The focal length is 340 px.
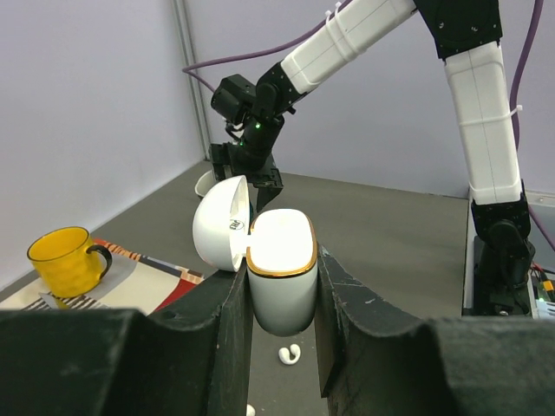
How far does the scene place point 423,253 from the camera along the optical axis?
1.909ft

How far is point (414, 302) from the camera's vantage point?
491mm

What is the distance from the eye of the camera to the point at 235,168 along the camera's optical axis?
599mm

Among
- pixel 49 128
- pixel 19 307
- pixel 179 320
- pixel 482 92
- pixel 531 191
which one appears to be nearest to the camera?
pixel 179 320

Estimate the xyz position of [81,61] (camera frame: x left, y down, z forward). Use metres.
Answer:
(0.398, -0.292, 0.664)

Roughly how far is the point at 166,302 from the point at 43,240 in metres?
0.23

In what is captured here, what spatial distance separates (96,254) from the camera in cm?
55.1

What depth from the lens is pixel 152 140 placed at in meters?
0.86

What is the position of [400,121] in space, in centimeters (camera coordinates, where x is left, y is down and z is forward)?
(-26.6, -19.5, 75.9)

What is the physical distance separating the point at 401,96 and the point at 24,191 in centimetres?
77.1

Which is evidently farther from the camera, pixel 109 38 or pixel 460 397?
pixel 109 38

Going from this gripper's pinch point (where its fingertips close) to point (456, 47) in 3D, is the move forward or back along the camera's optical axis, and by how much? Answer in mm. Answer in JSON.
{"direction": "forward", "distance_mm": 211}

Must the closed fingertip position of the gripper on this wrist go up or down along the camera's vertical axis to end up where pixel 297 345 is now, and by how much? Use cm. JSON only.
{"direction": "down", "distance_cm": 15.8}

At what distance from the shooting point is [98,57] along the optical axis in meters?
0.69

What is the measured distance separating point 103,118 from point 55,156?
0.13 m

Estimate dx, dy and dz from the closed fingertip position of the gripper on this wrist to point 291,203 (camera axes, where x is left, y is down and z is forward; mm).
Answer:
(-21, -31, 609)

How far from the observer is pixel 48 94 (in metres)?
0.62

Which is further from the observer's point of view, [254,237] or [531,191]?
[531,191]

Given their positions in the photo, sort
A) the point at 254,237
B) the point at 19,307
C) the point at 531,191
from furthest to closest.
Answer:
the point at 531,191 > the point at 19,307 > the point at 254,237

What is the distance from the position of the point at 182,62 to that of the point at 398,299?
79.5 cm

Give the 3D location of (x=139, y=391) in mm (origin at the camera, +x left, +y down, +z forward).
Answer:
(17, 22, 41)

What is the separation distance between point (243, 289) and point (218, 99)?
1.657ft

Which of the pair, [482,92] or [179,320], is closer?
[179,320]

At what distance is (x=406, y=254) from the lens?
583mm

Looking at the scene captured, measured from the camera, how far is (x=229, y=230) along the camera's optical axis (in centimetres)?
11.1

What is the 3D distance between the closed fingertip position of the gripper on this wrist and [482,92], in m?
0.35

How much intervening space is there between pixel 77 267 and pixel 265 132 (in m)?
0.36
